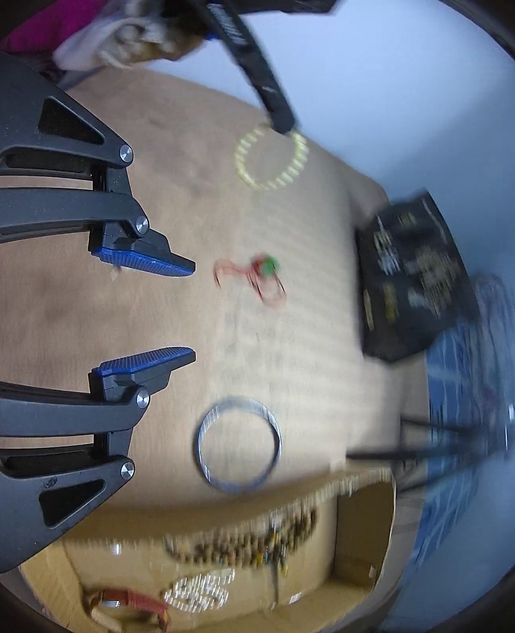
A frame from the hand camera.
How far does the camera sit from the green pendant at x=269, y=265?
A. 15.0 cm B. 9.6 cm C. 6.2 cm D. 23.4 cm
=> D. 23.4 cm
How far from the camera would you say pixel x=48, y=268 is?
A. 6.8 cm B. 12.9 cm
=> B. 12.9 cm
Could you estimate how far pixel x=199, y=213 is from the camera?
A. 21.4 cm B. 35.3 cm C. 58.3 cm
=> A. 21.4 cm
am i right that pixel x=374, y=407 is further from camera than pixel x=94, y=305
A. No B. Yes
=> B. Yes
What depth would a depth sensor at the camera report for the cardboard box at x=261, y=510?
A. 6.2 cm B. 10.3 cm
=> B. 10.3 cm
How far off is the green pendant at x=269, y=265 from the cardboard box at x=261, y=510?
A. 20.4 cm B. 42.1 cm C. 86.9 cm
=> A. 20.4 cm
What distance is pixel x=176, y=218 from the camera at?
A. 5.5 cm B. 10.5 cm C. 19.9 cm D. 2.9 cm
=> C. 19.9 cm
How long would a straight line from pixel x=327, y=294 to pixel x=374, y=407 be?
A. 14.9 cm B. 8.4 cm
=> A. 14.9 cm
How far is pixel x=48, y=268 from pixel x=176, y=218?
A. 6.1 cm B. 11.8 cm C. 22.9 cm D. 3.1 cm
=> B. 11.8 cm
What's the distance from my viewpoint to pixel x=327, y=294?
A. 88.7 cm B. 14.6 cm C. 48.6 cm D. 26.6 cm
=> D. 26.6 cm
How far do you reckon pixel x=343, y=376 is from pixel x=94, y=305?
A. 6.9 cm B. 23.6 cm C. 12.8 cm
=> B. 23.6 cm
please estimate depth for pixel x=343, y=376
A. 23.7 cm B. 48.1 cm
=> A. 23.7 cm
